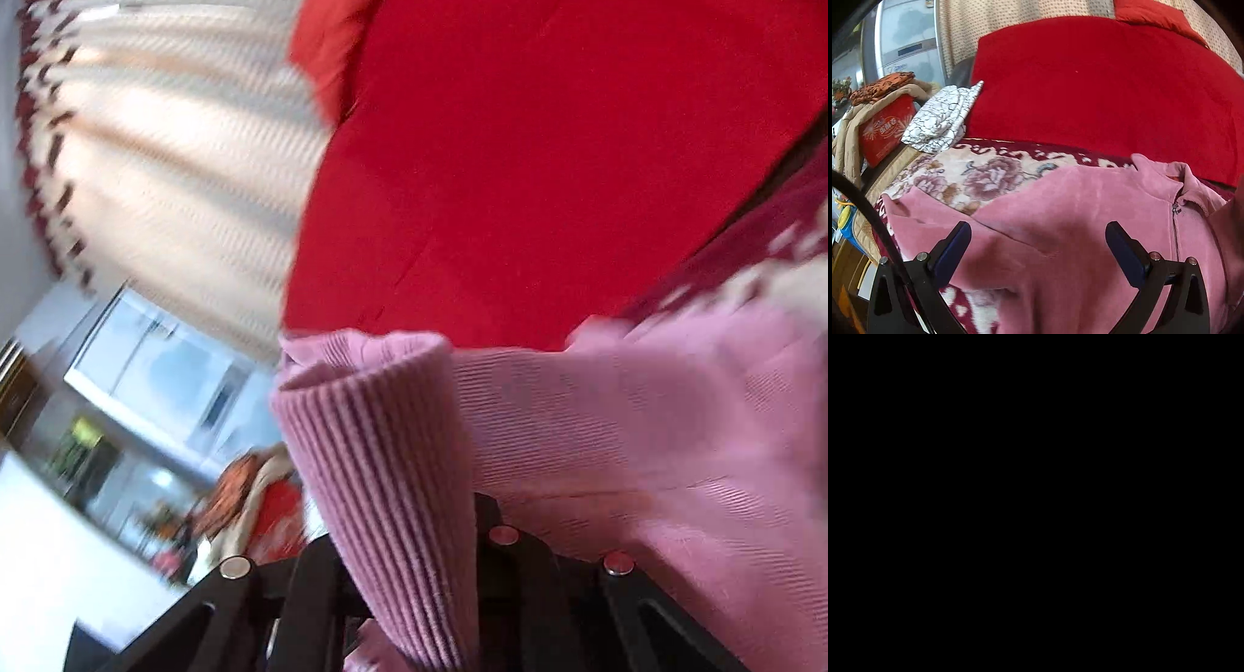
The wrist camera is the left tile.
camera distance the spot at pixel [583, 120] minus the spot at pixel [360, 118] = -0.211 m
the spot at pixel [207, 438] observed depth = 1.218 m
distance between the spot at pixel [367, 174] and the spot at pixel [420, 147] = 0.122 m
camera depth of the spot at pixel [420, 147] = 0.447 m
